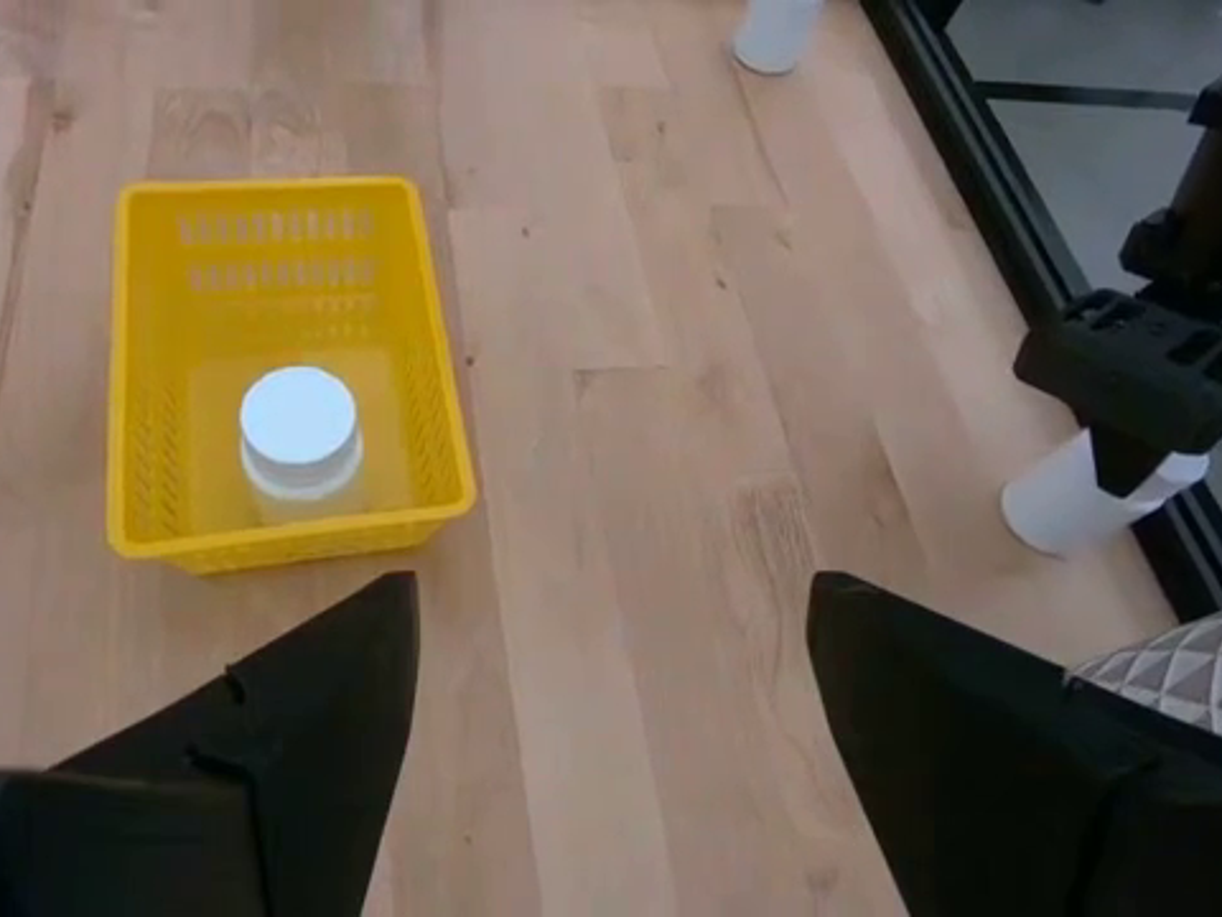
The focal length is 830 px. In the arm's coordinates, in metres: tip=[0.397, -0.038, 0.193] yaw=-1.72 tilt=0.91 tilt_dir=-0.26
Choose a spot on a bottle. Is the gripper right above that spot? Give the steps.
Bottle: pixel (299, 411)
Where the gripper would land: (478, 820)
Gap right in the image ≈ -0.067 m
Gap up in the image ≈ 0.105 m
Image right, in the arm's axes = (cos(yaw), sin(yaw)) = (cos(-1.72), sin(-1.72)) = (-0.149, -0.989)
Image up, in the arm's axes = (-sin(yaw), cos(yaw)) = (0.989, -0.149)
Move = gap right · image right + gap up · image up = -0.067 · (-0.149, -0.989) + 0.105 · (0.989, -0.149) = (0.114, 0.051) m
Target = tip + move = (0.397, -0.038) + (0.114, 0.051) = (0.511, 0.013) m
Length of the move = √(0.114² + 0.051²) = 0.125 m
Lined up (within 0.02 m)? 0.125 ≥ 0.02, so no
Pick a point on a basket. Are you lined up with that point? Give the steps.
Basket: pixel (276, 276)
Where the gripper would land: (478, 820)
Gap right in the image ≈ -0.095 m
Gap up in the image ≈ 0.204 m
Image right, in the arm's axes = (cos(yaw), sin(yaw)) = (cos(-1.72), sin(-1.72)) = (-0.149, -0.989)
Image up, in the arm's axes = (-sin(yaw), cos(yaw)) = (0.989, -0.149)
Move = gap right · image right + gap up · image up = -0.095 · (-0.149, -0.989) + 0.204 · (0.989, -0.149) = (0.216, 0.064) m
Target = tip + move = (0.397, -0.038) + (0.216, 0.064) = (0.613, 0.026) m
Length of the move = √(0.216² + 0.064²) = 0.225 m
Lined up (within 0.02 m)? 0.225 ≥ 0.02, so no
